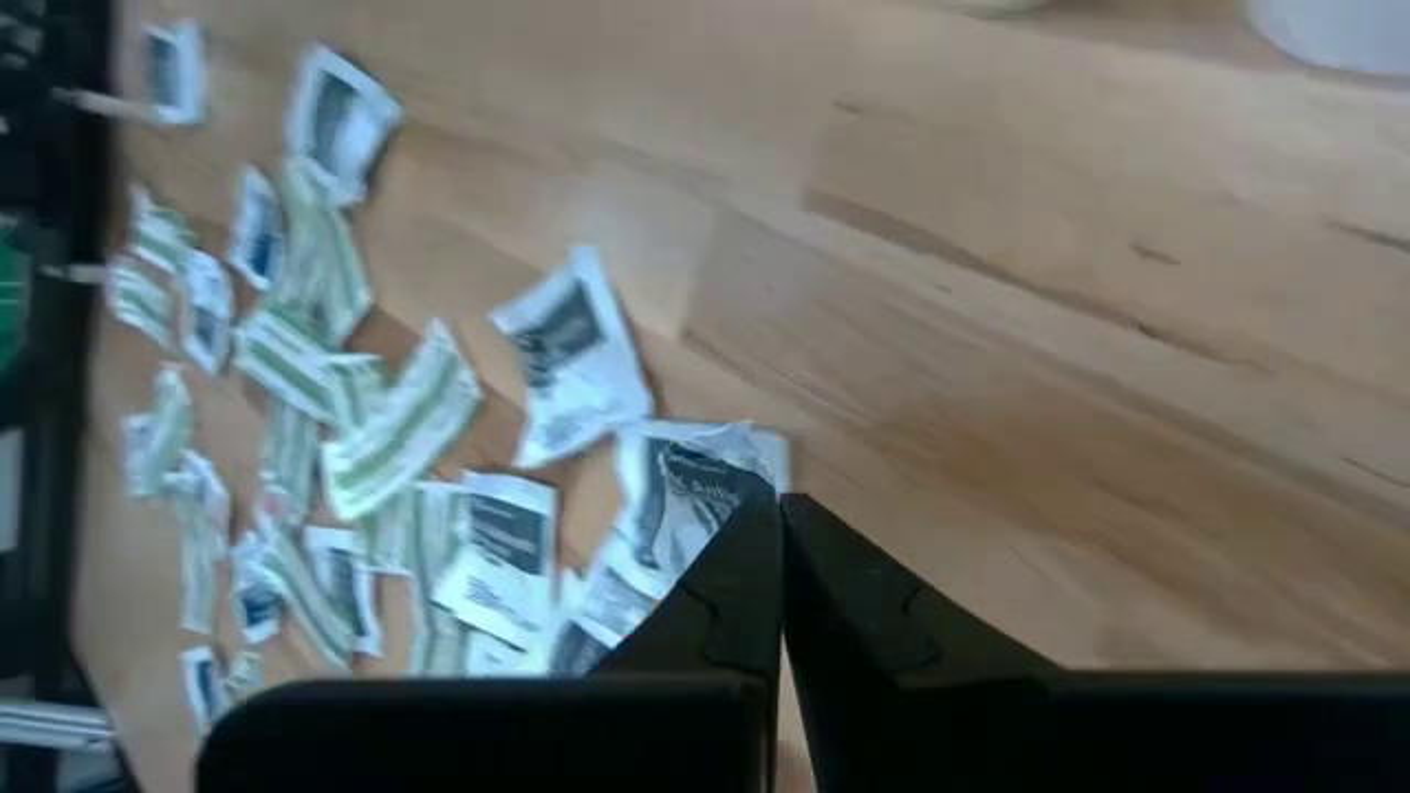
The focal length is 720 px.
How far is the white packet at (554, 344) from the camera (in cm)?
22.3
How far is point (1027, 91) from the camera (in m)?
0.136
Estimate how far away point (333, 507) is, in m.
0.296
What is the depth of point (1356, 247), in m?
0.110
